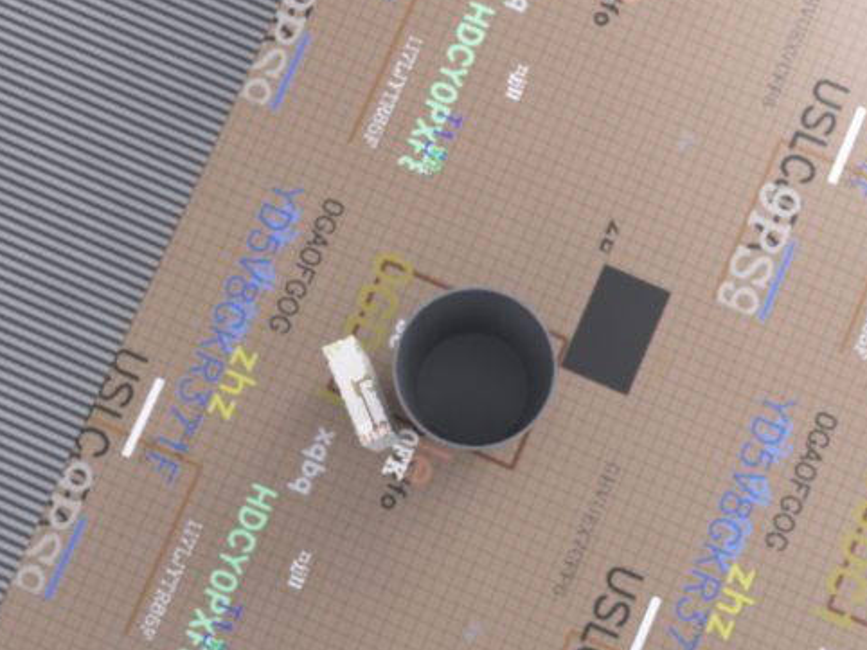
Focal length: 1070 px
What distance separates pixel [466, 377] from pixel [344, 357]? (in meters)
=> 0.113 metres
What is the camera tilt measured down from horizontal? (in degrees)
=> 81 deg
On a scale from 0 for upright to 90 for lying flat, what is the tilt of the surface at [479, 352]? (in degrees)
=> 90 deg
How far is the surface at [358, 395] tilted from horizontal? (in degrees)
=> 0 deg
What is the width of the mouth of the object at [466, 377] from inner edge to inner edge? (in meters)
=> 0.078 metres
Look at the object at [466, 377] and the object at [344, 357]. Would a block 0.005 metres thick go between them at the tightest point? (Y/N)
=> Y
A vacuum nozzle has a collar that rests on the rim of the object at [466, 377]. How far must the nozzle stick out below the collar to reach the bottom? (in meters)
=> 0.106 metres
